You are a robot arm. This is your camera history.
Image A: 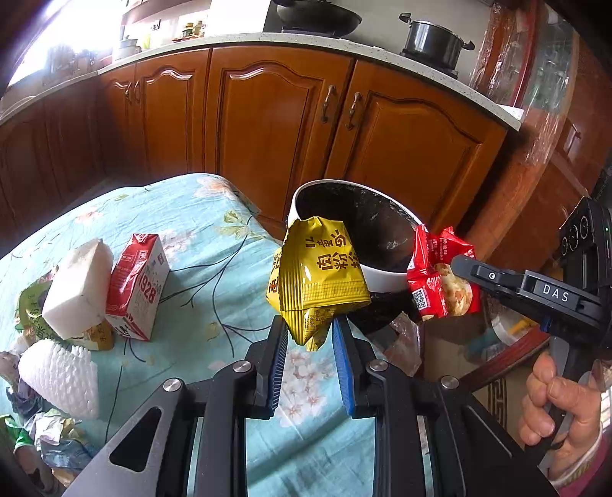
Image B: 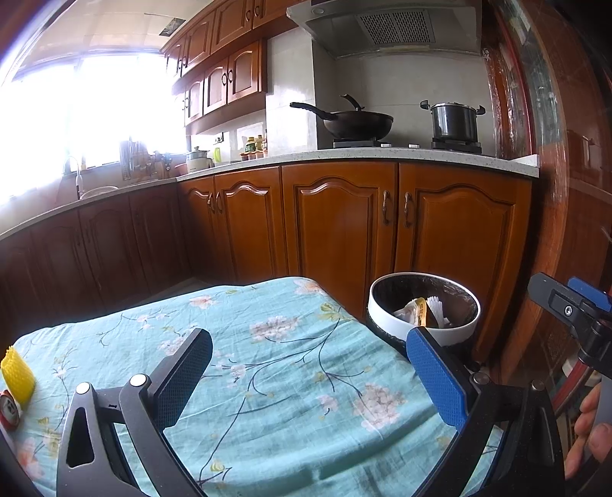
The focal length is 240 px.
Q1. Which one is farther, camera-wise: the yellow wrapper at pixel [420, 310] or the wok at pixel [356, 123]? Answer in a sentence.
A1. Looking at the yellow wrapper at pixel [420, 310] and the wok at pixel [356, 123], the one further back is the wok.

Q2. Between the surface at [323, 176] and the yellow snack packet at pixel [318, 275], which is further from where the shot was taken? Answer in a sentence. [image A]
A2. Comparing how far the yellow snack packet at pixel [318, 275] and the surface at [323, 176] are from the camera, the farther is the surface at [323, 176].

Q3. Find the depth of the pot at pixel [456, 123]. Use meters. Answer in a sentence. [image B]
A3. From the look of it, the pot at pixel [456, 123] is 0.694 meters from the camera.

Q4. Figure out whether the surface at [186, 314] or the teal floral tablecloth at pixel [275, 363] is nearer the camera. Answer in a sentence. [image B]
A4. Between the surface at [186, 314] and the teal floral tablecloth at pixel [275, 363], the nearer to the camera turns out to be the teal floral tablecloth at pixel [275, 363].

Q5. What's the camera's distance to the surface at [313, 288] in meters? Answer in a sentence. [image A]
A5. From the lens, the surface at [313, 288] is about 0.118 meters away.

